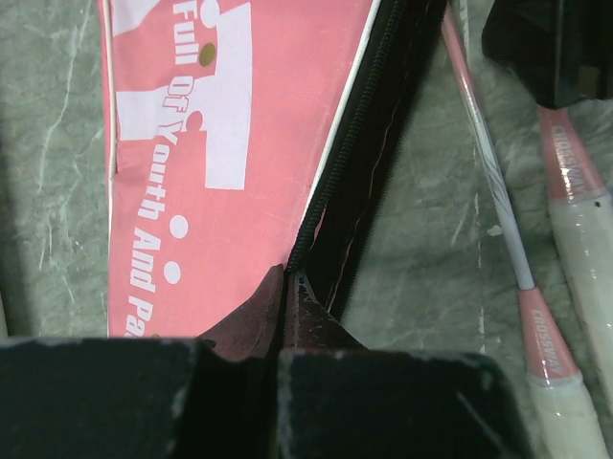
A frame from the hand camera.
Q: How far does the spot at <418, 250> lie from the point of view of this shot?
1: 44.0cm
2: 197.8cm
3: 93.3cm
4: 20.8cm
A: 4: 20.8cm
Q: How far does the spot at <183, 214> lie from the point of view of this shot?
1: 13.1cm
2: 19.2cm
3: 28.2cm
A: 2: 19.2cm
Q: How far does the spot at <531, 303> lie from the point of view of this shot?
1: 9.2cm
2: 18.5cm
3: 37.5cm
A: 2: 18.5cm
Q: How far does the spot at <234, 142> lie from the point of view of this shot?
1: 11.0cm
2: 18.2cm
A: 2: 18.2cm
